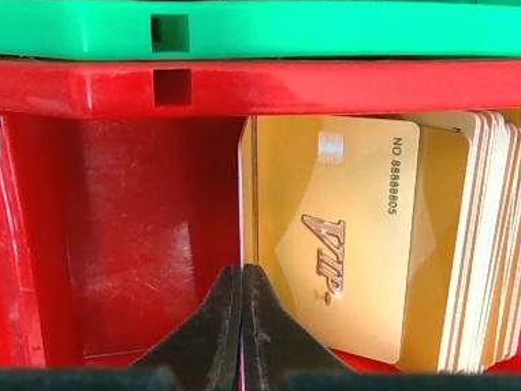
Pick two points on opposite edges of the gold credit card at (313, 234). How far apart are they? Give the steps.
Actual size ≈ 5.3 cm
Opposite edges: (244, 229), (410, 242)
Size in pixels = √((410 − 244)² + (242 − 229)²) = 167 px
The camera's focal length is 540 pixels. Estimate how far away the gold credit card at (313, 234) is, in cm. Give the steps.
Depth = focal length × actual size / size in pixels = 540 × 5.3 / 167 = 17.1 cm
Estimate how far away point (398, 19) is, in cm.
10.6
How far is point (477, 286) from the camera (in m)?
0.163
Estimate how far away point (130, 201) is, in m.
0.182
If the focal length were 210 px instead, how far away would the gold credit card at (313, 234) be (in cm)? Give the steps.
Depth = focal length × actual size / size in pixels = 210 × 5.3 / 167 = 6.7 cm
